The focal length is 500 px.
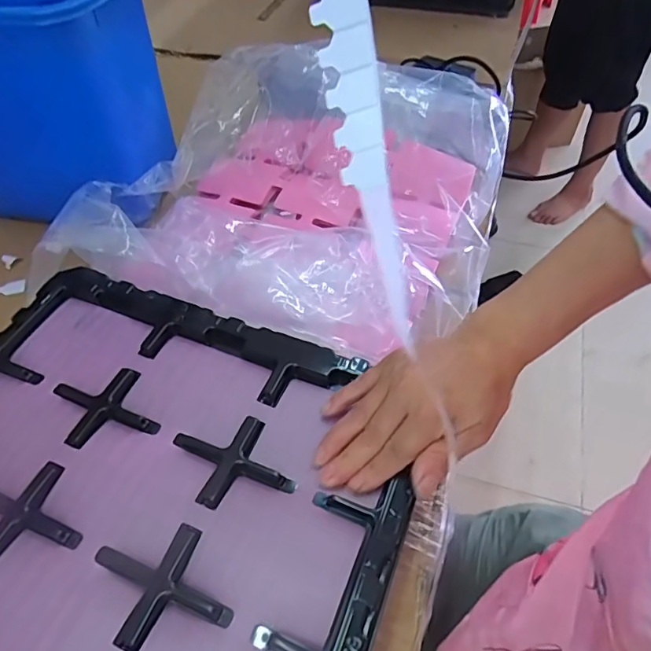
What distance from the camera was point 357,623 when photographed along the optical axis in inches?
10.51

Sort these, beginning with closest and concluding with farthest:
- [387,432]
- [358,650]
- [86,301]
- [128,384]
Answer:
[358,650] → [387,432] → [128,384] → [86,301]

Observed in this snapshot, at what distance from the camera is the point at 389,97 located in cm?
55.5

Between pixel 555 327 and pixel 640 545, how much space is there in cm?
13.3

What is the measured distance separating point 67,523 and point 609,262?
1.225 ft

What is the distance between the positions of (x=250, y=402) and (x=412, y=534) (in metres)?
0.146

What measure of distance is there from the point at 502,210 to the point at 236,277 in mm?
1358

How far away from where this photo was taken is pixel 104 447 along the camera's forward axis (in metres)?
0.338

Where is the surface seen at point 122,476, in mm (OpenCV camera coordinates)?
(-132, 98, 327)

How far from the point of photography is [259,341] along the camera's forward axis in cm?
38.6

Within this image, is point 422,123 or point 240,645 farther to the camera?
point 422,123

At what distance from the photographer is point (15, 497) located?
1.050 ft

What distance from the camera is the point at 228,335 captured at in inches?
15.40

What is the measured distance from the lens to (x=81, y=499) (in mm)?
317

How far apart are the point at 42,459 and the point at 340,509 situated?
0.655ft

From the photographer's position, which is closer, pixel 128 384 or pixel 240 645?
pixel 240 645

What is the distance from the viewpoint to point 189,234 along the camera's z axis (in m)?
0.443

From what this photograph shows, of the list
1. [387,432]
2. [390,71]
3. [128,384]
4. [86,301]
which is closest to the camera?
[387,432]

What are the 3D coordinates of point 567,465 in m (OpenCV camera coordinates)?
(0.560, 0.323, 1.168)

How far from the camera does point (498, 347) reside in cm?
31.8

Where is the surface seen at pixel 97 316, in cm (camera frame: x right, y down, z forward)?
(-18.8, -0.7, 41.6)

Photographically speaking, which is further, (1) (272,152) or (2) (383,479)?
(1) (272,152)

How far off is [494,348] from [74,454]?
0.929 feet
